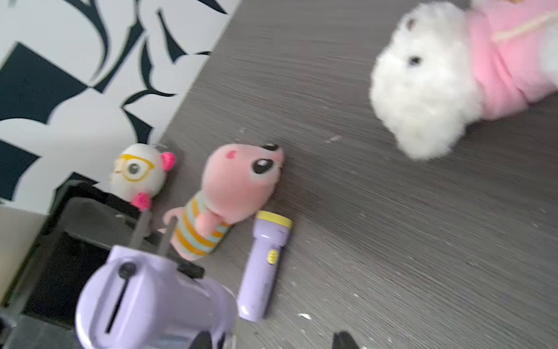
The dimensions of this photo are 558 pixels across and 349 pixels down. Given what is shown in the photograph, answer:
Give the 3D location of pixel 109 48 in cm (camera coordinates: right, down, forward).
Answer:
(-35.3, -24.7, 66.8)

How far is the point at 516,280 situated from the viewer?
10.94 inches

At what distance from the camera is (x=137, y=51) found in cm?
70.5

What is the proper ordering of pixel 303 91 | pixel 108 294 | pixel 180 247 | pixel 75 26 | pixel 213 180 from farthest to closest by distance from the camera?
pixel 75 26 → pixel 303 91 → pixel 180 247 → pixel 213 180 → pixel 108 294

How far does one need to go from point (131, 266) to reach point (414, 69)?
280mm

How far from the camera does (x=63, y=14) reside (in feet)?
1.971

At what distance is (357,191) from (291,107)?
190 millimetres

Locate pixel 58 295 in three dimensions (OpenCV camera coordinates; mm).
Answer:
(-122, 62, 183)

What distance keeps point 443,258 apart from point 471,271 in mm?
25

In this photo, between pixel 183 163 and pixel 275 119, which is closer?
pixel 275 119

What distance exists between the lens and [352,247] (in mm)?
375

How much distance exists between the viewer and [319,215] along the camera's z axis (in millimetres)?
418

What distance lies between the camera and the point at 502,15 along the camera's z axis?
0.269m

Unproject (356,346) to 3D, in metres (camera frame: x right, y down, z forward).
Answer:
(0.020, 0.042, 0.086)

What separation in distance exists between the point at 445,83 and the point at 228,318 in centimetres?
24.9

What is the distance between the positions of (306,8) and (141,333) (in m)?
0.605

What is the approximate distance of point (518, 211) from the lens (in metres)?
0.295

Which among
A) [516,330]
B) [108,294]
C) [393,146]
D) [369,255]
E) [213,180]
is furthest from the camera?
[213,180]

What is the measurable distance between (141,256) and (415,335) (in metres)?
0.275

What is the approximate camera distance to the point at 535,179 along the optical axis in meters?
0.295

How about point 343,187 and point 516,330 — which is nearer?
point 516,330

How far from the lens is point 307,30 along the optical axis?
577mm

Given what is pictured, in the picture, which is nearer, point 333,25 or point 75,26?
point 333,25
